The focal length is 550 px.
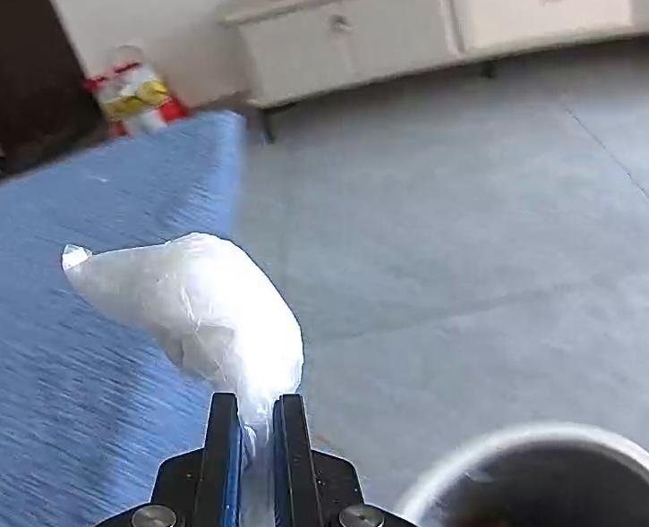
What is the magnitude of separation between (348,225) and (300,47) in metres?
0.602

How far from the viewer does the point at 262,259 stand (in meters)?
1.147

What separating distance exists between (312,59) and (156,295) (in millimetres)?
1455

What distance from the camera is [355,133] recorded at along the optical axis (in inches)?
59.04

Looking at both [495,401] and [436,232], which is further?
[436,232]

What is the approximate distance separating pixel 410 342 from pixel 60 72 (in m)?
2.280

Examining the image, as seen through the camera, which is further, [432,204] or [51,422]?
[432,204]

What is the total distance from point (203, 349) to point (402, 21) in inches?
57.83

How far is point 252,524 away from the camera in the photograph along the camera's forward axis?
0.410 ft

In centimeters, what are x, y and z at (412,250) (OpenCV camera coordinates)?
(16.7, -2.5, 104.3)

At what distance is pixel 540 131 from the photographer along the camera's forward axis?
1280mm

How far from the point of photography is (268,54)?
4.804ft

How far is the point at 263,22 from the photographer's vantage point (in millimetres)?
1406

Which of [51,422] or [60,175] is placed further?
[60,175]

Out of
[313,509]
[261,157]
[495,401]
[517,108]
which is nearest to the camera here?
[313,509]

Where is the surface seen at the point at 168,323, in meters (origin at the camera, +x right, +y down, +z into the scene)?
(-0.041, 0.016, 0.142)

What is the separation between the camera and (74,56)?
2286mm

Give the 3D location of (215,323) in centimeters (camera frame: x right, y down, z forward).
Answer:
(-2.7, 1.5, 13.7)

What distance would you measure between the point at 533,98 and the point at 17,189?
1.336m

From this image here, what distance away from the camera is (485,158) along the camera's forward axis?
4.079ft

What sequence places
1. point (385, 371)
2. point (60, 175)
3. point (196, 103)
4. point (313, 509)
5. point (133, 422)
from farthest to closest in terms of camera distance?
point (196, 103)
point (385, 371)
point (60, 175)
point (133, 422)
point (313, 509)

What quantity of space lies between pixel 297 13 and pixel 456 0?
44.3 cm

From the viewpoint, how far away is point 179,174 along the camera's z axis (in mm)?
455
